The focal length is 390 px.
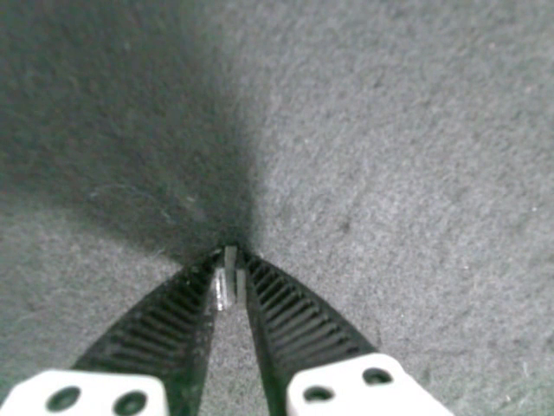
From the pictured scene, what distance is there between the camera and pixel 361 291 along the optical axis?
15.7 cm

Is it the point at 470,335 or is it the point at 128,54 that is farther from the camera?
the point at 470,335

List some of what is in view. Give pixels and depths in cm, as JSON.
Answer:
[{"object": "bare desk", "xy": [389, 173], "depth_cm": 13.8}]

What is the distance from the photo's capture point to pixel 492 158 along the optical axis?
137 millimetres

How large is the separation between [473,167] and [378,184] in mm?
33

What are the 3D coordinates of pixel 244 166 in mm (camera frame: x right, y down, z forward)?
(-8, -12, 136)

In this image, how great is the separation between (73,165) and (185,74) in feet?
0.163

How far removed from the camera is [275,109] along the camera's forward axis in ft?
0.422

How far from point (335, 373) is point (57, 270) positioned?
117 mm

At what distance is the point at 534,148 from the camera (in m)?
0.136

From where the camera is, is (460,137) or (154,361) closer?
(154,361)

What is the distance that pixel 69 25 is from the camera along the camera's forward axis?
0.383 ft

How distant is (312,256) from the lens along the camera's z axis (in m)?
0.151

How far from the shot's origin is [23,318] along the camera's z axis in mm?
155

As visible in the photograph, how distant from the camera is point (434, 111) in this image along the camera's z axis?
131 mm

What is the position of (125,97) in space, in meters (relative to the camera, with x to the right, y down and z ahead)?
(-0.045, -0.033, 0.125)

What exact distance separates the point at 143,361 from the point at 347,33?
10.6 centimetres
